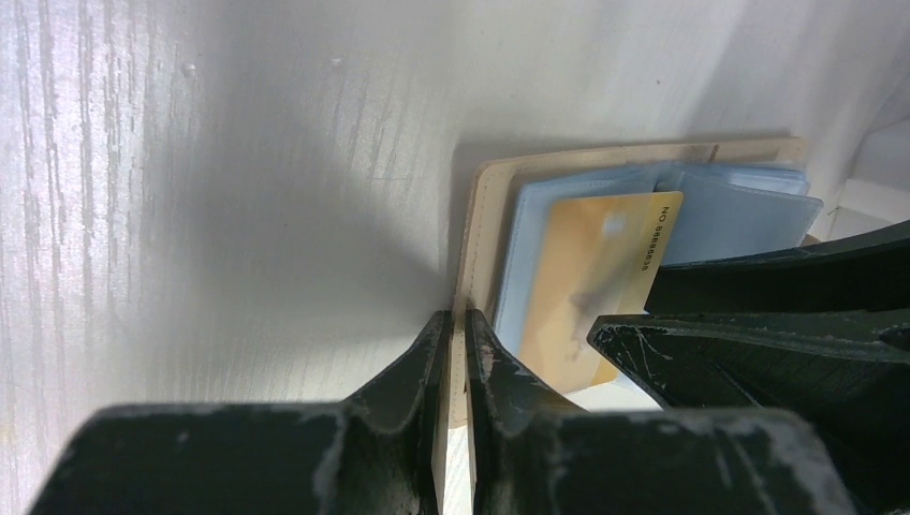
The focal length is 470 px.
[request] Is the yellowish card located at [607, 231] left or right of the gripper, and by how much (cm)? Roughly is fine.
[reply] About 5 cm right.
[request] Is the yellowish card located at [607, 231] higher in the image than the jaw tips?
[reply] Yes.
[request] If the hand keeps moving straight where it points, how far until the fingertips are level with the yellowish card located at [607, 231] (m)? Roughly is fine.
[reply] Looks like 0.02 m.
